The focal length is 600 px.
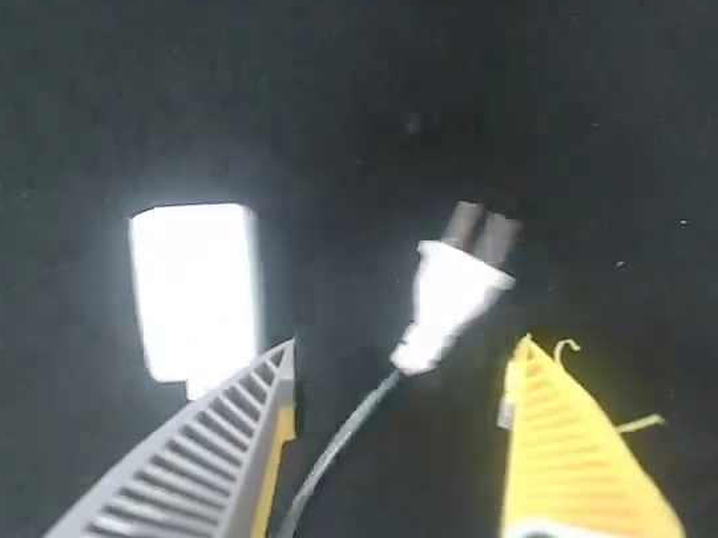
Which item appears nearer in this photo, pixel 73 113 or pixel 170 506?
pixel 170 506

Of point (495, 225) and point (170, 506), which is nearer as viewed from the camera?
point (170, 506)

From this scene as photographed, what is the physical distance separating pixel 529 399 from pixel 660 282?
10.6cm

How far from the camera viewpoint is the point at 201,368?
0.175 m

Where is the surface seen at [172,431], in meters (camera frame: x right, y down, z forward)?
(-0.030, 0.026, 0.098)

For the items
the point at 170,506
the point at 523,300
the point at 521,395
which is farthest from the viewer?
the point at 523,300

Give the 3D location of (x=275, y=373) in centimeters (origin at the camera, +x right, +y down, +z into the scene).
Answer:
(-1.6, 2.0, 11.5)

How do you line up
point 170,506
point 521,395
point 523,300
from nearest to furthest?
point 170,506 → point 521,395 → point 523,300

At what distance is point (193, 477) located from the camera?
0.089 m

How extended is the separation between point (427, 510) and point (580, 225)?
0.336 ft

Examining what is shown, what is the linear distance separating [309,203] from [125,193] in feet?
0.203

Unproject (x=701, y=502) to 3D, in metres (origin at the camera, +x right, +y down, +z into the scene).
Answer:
(0.105, 0.071, 0.184)

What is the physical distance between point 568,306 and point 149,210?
0.140 meters

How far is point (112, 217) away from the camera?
0.203 m

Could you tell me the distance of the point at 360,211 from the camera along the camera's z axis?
0.199 metres

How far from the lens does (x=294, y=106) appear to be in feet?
0.672

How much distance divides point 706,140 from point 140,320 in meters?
0.192

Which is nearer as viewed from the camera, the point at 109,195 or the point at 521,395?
the point at 521,395

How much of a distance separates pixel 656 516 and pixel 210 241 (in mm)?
132

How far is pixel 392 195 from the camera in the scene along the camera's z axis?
0.199 m

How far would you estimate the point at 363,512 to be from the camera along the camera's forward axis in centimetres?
18.9

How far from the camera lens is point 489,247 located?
19.3cm

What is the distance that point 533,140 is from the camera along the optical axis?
0.198 m
